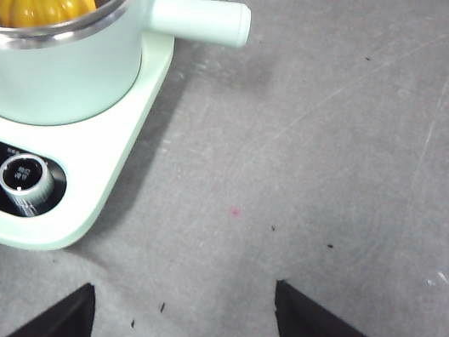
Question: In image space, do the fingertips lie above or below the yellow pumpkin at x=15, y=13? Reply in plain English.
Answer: In the 2D image, the fingertips are below the yellow pumpkin at x=15, y=13.

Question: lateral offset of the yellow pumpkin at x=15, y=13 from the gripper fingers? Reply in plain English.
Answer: It comes to 12.9 cm to the left.

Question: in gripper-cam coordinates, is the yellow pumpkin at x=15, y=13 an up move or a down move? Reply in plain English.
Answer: Head up to aim at the yellow pumpkin at x=15, y=13.

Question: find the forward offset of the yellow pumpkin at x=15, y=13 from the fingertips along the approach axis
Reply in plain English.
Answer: 22.3 cm.

